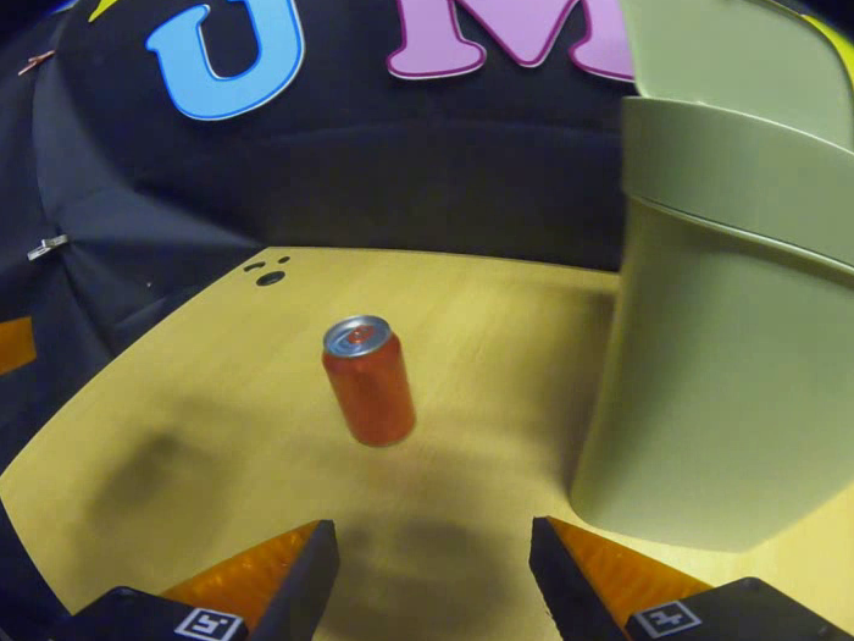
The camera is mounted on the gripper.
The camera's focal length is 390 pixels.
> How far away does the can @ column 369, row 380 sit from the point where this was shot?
28.6 centimeters
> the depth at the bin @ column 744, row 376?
11.8 centimeters
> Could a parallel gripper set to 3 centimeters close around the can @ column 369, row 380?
no
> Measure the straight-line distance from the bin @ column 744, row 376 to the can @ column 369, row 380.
23.7 centimeters
